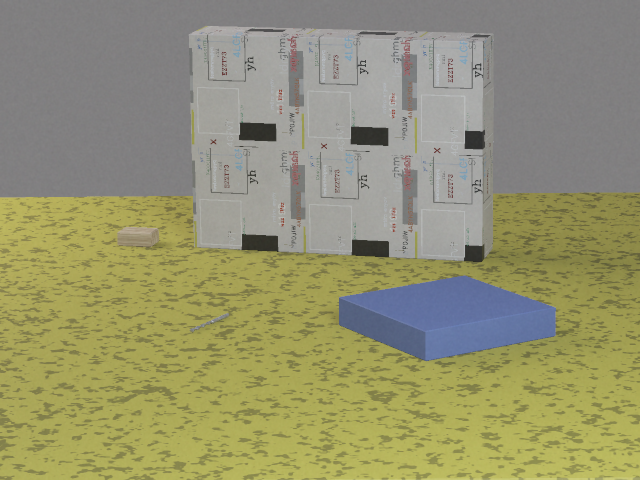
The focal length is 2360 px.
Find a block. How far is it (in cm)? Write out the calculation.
Position in the image: (138, 237)
Edges: (117, 237), (158, 237)
Apparent size = 158 - 117 = 41 px
True size ~ 3.9 cm
Depth = focal length * true size / apparent size = 2360 * 3.9 / 41 = 224.5 cm
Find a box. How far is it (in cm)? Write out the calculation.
Position in the image: (343, 141)
Edges: (191, 139), (492, 147)
Apparent size = sqrt((492 - 191)**2 + (147 - 139)**2) = 301 px
True size ~ 28.0 cm
Depth = focal length * true size / apparent size = 2360 * 28.0 / 301 = 219.5 cm
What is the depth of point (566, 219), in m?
2.320
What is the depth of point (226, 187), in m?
2.202
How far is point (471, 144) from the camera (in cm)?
213.2
